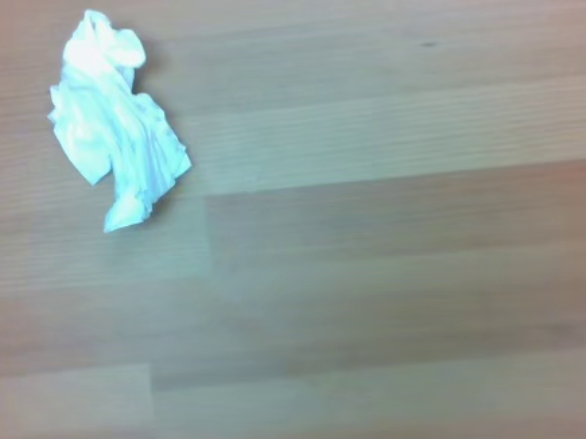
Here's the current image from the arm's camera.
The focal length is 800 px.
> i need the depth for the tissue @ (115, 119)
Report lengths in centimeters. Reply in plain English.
Seen from the camera, the tissue @ (115, 119) lies at a depth of 42.4 centimeters.
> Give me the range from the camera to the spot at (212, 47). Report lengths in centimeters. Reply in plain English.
Seen from the camera, the spot at (212, 47) lies at a depth of 44.2 centimeters.
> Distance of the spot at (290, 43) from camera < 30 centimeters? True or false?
False
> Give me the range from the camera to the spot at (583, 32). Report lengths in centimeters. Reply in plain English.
In camera coordinates, the spot at (583, 32) has a depth of 44.0 centimeters.
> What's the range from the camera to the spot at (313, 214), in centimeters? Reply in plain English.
The spot at (313, 214) has a depth from the camera of 43.7 centimeters.
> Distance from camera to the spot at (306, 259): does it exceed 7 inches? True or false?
True
